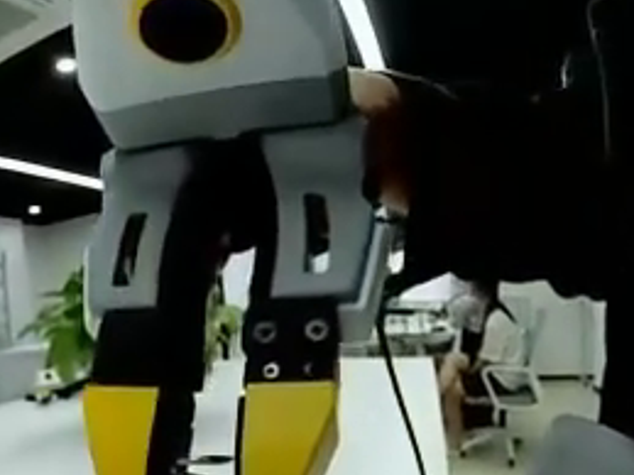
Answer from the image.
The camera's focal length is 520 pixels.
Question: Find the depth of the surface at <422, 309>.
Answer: 3.573 metres

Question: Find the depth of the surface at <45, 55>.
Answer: 3.326 metres

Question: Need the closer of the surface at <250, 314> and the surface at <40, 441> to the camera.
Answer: the surface at <250, 314>

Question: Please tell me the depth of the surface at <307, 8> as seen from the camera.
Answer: 0.132 metres

